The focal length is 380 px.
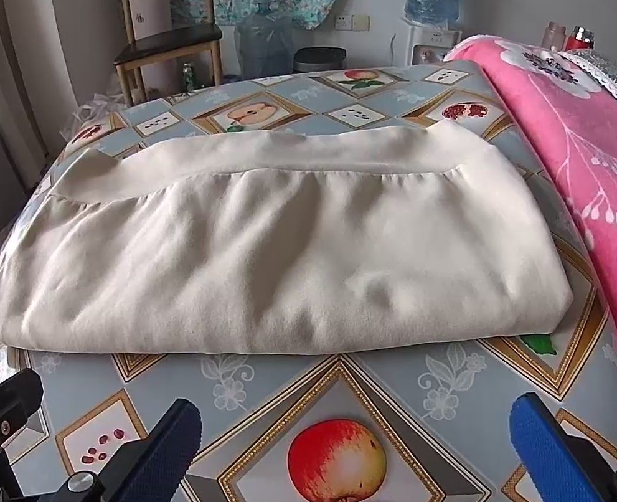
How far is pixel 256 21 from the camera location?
153.5 centimetres

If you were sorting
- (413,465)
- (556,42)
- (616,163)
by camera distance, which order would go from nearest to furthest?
1. (413,465)
2. (616,163)
3. (556,42)

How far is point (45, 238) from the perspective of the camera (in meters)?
0.323

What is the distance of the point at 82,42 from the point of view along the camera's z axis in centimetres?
131.8

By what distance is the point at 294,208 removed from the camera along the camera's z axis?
0.973 feet

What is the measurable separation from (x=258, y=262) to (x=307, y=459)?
0.426ft

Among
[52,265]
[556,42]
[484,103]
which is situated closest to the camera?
[52,265]

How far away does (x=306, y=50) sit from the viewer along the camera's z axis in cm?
164.7

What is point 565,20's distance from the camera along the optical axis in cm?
148.7

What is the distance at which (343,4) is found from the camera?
164.9cm

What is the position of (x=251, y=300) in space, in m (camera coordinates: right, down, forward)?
(-0.035, 0.030, 0.234)

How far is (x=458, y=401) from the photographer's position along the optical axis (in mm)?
213

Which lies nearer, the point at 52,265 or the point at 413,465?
the point at 413,465

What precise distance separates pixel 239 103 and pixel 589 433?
57.7cm

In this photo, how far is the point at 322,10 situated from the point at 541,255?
6.023ft

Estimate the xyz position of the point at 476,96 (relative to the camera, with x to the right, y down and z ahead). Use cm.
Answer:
(23.8, -23.5, 49.4)

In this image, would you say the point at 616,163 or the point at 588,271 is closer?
the point at 588,271

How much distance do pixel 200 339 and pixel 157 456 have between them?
0.491 feet

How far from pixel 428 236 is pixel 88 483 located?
0.867 ft

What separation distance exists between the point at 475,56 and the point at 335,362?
2.297ft

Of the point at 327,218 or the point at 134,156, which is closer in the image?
the point at 327,218

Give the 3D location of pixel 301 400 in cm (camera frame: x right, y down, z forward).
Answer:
(-0.6, 9.1, 22.3)

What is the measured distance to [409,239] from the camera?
27.9 centimetres
